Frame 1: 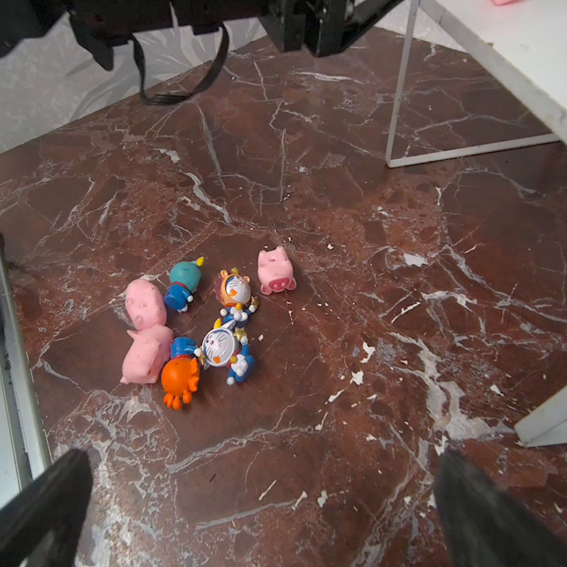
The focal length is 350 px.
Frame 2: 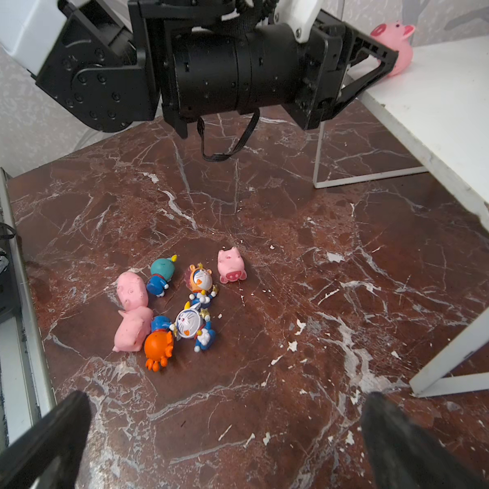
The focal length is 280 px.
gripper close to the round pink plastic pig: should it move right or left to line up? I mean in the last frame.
right
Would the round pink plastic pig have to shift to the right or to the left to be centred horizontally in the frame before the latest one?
right
